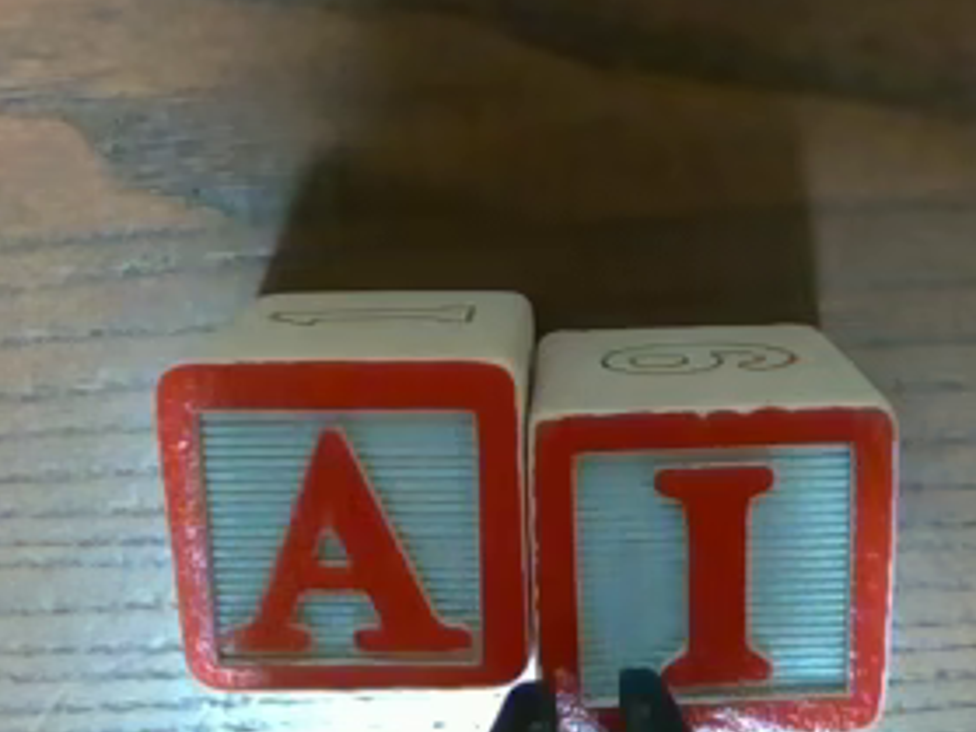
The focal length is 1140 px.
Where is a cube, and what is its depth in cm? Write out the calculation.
Pixel: (341, 418)
Edges: (166, 492), (522, 492)
Apparent span = 522 - 166 = 356 px
Actual span ~ 2.9 cm
Depth = focal length * actual span / apparent span = 1140 * 2.9 / 356 = 9.3 cm
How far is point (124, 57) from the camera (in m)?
0.113
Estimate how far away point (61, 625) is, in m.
0.128
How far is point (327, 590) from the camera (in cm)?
9.5
